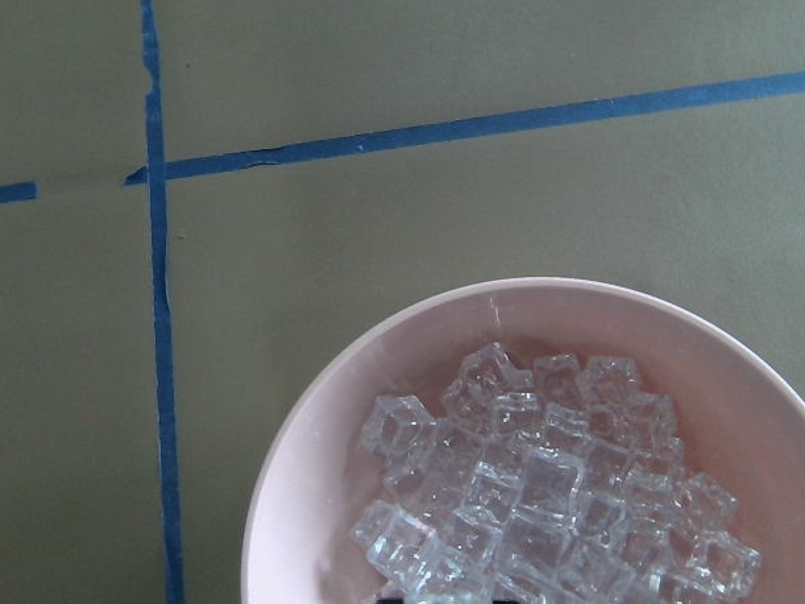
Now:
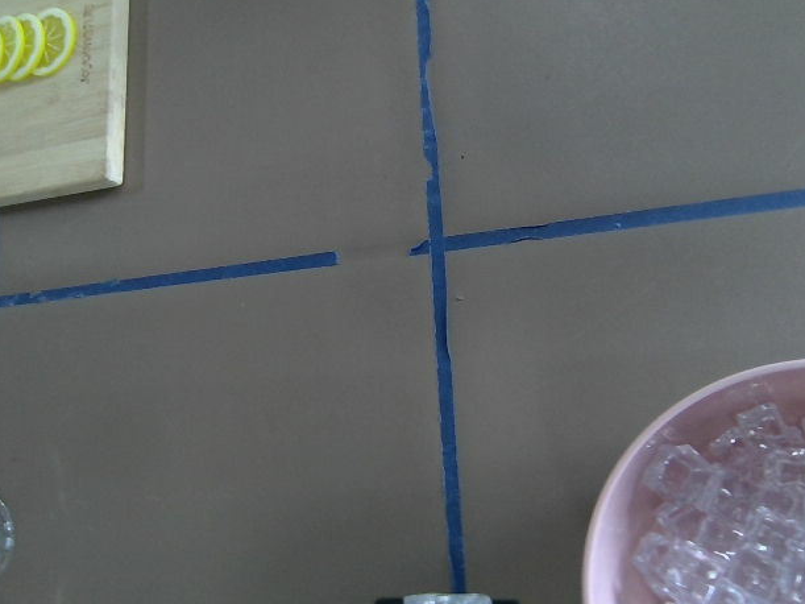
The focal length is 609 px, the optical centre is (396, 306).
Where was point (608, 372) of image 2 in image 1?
[346, 318]
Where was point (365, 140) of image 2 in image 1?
[74, 44]
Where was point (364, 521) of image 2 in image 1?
[66, 510]
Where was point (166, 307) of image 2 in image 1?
out of view
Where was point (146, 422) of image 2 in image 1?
out of view
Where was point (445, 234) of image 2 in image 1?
[167, 158]
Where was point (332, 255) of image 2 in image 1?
[31, 186]
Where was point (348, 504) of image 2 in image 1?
[47, 491]
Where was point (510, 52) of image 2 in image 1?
out of view
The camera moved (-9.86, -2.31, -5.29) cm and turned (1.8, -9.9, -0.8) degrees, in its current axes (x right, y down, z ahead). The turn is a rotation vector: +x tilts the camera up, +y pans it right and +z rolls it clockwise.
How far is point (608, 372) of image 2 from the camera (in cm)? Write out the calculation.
Same point in image 1: (346, 318)
Lens distortion: small
Corrected for the turn = (346, 318) rotated by (-1.8, 9.9, 0.8) degrees = (451, 337)
Parallax in x = 451 - 608 = -157 px
Pixels from centre = 451 - 396 = 55 px
Depth = (focal length * move right - pixels from centre * move ahead) / parallax = (609 * (-9.86) - 55 * (-5.29)) / (-157) = (-6004.74 - (-290.95)) / (-157) = -5713.79 / (-157) = 36.4 cm
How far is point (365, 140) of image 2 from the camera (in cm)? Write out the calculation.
Same point in image 1: (74, 44)
Lens distortion: small
Corrected for the turn = (74, 44) rotated by (-1.8, 9.9, 0.8) degrees = (205, 80)
Parallax in x = 205 - 365 = -160 px
Pixels from centre = 205 - 396 = -191 px
Depth = (focal length * move right - pixels from centre * move ahead) / parallax = (609 * (-9.86) - (-191) * (-5.29)) / (-160) = (-6004.74 - 1010.39) / (-160) = -7015.13 / (-160) = 43.8 cm
